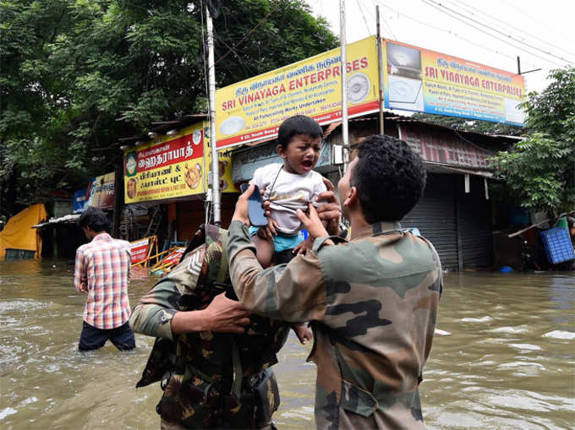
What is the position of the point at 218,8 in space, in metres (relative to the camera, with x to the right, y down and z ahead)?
(-1.72, -5.14, 10.96)

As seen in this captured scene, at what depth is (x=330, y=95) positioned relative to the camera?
1004cm

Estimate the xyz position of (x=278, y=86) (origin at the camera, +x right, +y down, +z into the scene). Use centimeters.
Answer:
(-22, -322, 1103)

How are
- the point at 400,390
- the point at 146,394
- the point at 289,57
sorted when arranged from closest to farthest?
the point at 400,390 < the point at 146,394 < the point at 289,57

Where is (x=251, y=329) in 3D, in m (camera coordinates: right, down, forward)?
(-0.14, 0.44, 1.70)

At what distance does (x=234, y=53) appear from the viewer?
1642 cm

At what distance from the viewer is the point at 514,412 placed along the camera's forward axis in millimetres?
3396

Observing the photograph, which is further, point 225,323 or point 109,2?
point 109,2

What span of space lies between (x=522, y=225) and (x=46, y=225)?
21359 mm

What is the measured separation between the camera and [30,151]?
1802cm

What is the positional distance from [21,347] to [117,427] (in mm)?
3301

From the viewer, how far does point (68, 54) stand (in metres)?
16.4

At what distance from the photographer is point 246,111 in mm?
11844

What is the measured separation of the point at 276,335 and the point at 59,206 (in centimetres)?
2408

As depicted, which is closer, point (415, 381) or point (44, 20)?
point (415, 381)

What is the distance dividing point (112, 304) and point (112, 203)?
1470 cm

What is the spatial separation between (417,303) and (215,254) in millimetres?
765

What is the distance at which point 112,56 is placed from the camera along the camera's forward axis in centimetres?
1591

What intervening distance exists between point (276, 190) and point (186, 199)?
1313 cm

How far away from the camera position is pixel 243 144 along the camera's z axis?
1200cm

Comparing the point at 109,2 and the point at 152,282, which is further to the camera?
the point at 109,2

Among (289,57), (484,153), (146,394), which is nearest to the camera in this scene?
(146,394)

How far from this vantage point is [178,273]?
5.69 feet
